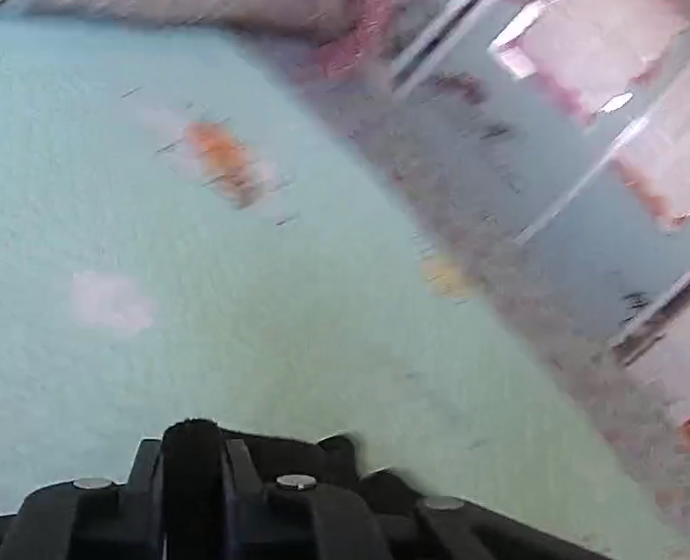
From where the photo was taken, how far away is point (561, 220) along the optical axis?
2.402 m

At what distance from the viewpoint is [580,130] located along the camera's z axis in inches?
89.46

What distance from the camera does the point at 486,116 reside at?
7.667ft

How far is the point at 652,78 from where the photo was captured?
7.014ft

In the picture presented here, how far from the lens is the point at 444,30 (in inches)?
89.73

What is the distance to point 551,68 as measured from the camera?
2.225 m

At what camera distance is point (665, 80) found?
83.68 inches

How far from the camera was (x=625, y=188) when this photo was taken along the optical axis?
230.4 centimetres

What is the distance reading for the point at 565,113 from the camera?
2.267 meters
